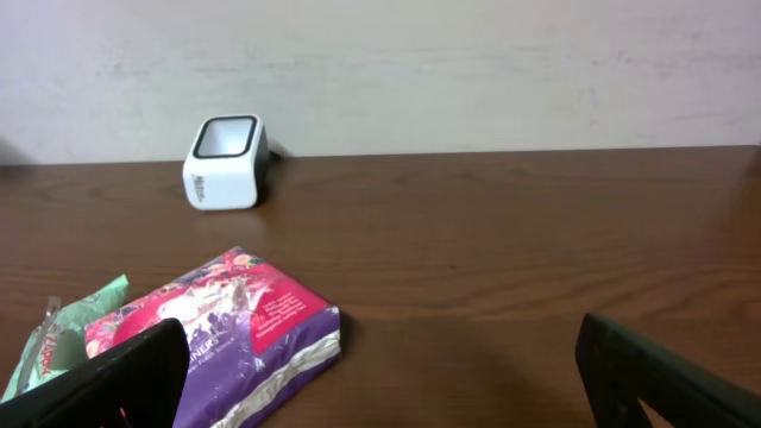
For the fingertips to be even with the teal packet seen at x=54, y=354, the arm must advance 11 cm.
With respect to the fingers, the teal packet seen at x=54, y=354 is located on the left.
